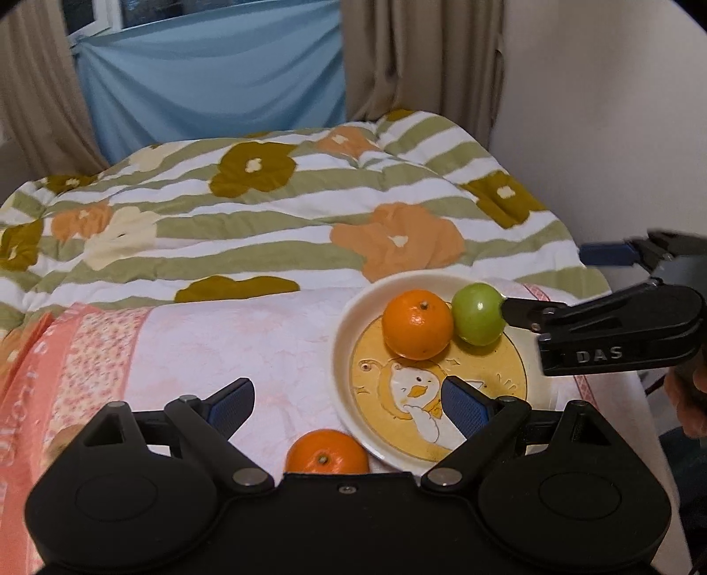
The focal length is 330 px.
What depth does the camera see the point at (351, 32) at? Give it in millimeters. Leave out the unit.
854

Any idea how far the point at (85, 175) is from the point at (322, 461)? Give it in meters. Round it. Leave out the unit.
1.60

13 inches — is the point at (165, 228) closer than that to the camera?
no

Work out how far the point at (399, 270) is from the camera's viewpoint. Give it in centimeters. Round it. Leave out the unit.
63

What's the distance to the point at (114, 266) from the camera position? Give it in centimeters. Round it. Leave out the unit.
66

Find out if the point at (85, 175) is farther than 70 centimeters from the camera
yes

